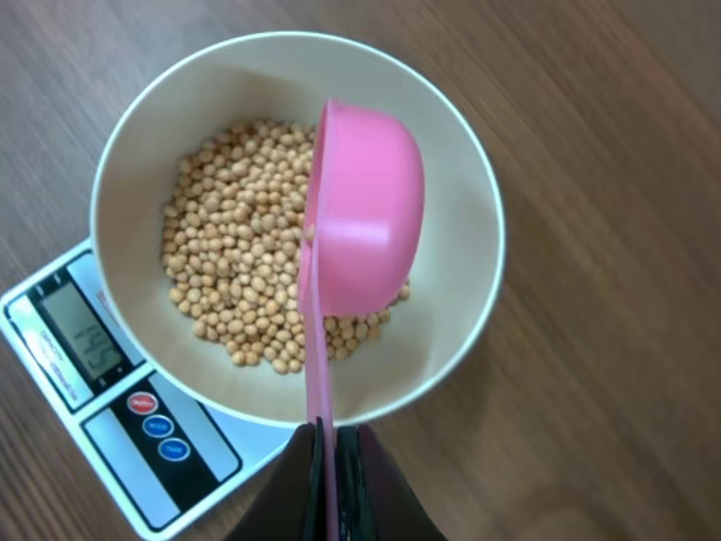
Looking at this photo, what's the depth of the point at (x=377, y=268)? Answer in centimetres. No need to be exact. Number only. 14
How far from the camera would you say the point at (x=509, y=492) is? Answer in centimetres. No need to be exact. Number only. 29
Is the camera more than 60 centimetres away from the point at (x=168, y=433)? No.
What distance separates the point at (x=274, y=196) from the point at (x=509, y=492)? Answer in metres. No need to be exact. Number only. 0.22
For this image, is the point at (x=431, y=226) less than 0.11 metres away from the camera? No.
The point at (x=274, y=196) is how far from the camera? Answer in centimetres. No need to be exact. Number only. 23
